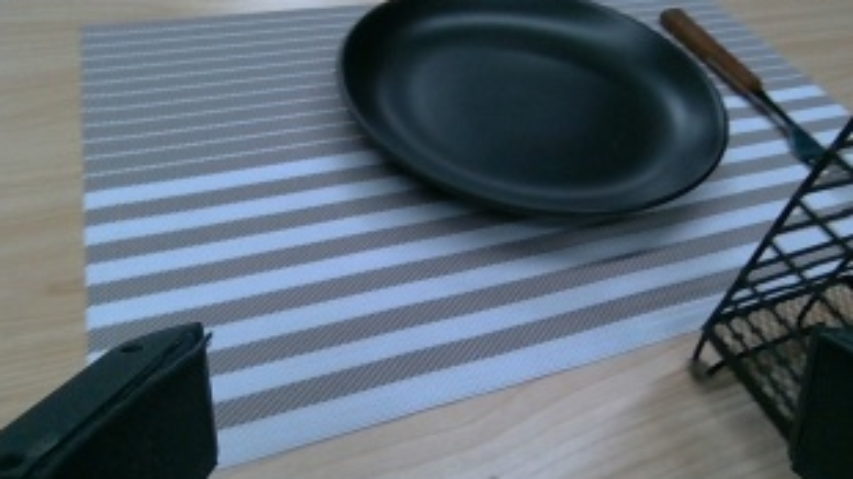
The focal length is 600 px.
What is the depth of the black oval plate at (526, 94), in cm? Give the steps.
Physical size ≈ 20.6 cm
Edge pixels: (339, 59), (728, 145)
Apparent size = √((728 − 339)² + (145 − 59)²) = 398 px
Depth = focal length × physical size / apparent size = 600 × 20.6 / 398 = 31.1 cm
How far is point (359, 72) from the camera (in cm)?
31.7
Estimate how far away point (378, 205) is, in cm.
28.6
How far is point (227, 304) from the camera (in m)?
0.243
